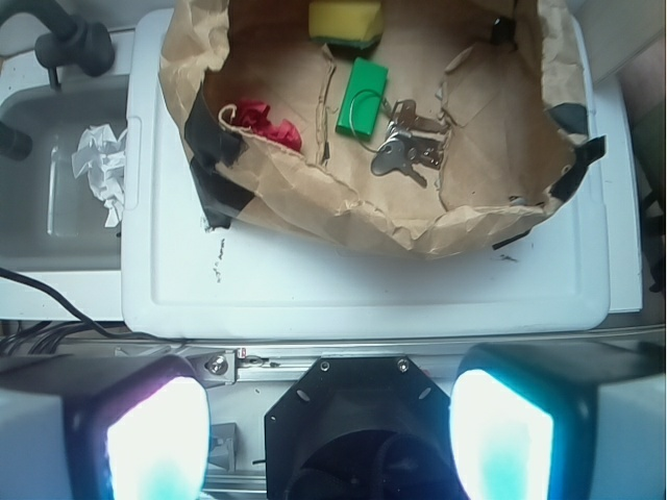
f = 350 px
silver keys visible? Answer yes or no. Answer: Yes.
Find a grey bin. Give the pixel, then the depth in cm. Answer: (62,178), 33.5 cm
Give me the depth of the green block. Use cm. Answer: 27.6
Point to the white tray, then give the depth in cm. Answer: (313,281), 28.4 cm
